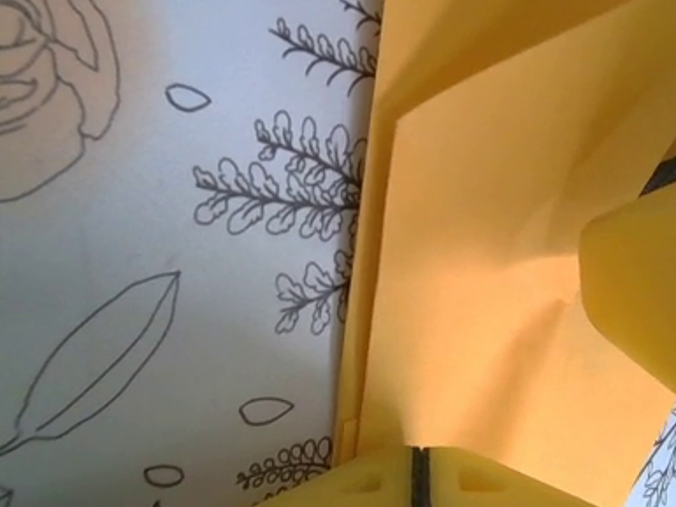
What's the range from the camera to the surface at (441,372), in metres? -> It's roughly 0.096 metres from the lens.
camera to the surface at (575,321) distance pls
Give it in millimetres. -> 113 millimetres.
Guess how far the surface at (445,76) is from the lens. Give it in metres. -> Around 0.090 metres.
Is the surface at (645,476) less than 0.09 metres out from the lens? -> Nope
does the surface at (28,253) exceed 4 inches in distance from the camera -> Nope
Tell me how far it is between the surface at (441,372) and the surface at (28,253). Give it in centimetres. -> Best guess: 5.5 centimetres.
